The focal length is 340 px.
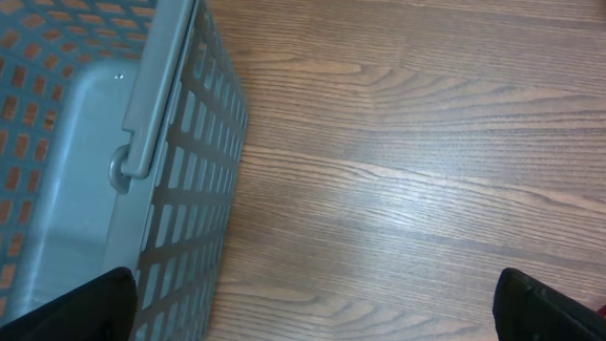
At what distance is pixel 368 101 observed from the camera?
0.42m

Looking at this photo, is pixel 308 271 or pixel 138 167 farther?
pixel 308 271

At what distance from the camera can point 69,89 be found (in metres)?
0.44

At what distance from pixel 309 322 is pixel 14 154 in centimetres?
38.0

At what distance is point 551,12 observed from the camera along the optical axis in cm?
40.8

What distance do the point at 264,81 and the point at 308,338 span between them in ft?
1.03

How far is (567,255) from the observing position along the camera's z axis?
0.37 metres

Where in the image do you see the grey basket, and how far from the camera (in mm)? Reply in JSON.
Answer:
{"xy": [97, 166], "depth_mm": 439}

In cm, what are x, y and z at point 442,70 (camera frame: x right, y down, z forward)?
(17.2, -12.3, 41.3)

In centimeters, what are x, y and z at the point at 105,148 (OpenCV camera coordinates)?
(-25.4, -2.8, 44.1)

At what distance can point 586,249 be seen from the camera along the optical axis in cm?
37.3

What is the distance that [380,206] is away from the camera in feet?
1.32

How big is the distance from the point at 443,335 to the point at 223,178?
29.7cm

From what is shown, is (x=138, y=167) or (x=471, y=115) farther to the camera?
(x=471, y=115)

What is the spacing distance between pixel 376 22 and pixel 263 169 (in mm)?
236

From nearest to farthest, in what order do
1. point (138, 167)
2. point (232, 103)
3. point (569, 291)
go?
point (138, 167) < point (232, 103) < point (569, 291)

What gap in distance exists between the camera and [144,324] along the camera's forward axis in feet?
0.65

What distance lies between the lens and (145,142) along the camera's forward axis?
0.487 feet
